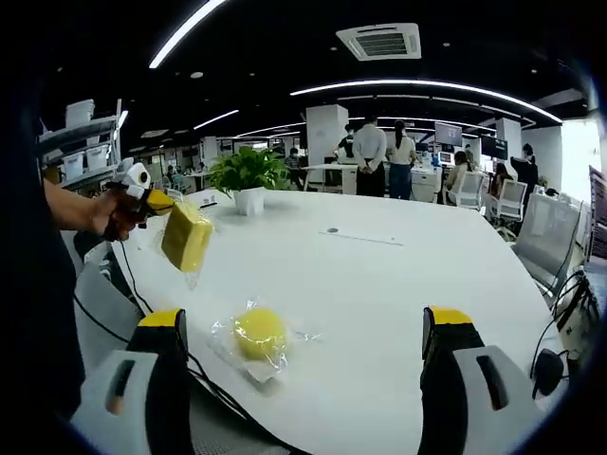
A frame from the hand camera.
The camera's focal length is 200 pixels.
Prompt: In the actual world, the rectangular yellow silicone block at (187, 236) is how far from the white table at (397, 284)? Reply in plain English.
Response: Best guess: 40.7 centimeters.

Prompt: Depth-wise, the round yellow silicone block at (260, 335) or the white table at (397, 284): which comes first? Reply in plain English.
Response: It looks like the round yellow silicone block is nearer.

Prompt: Work out how far the rectangular yellow silicone block at (187, 236) is from the camera's viewpoint. Reply in plain English.
Response: Approximately 22.8 centimeters.

Prompt: what depth is the spot at pixel (148, 326) at
Reply in plain English.
Response: About 6.4 centimeters.

